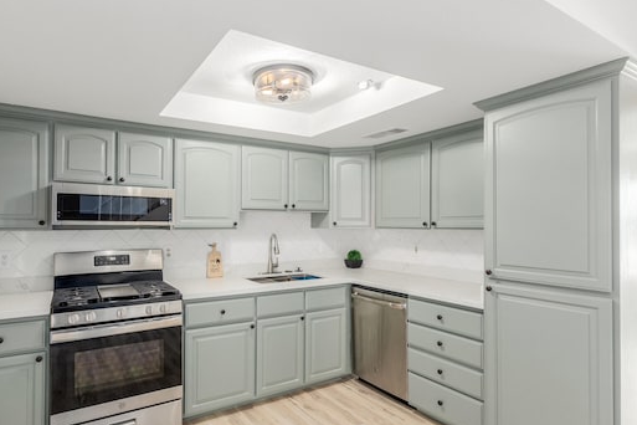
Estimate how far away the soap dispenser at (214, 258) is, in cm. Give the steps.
Edges: (214, 242), (214, 278)
True size ~ 31.9 cm
Apparent size = 278 - 242 = 36 px
Focal length ~ 390 px
Distance from the camera = focal length * true size / apparent size = 390 * 31.9 / 36 = 345.6 cm
